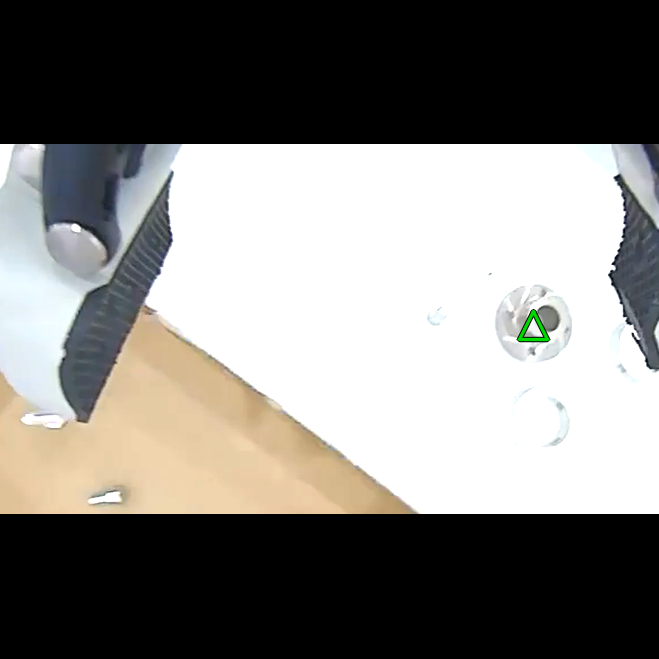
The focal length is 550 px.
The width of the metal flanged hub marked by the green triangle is 0.051 meters.
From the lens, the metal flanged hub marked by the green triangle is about 0.368 meters away.
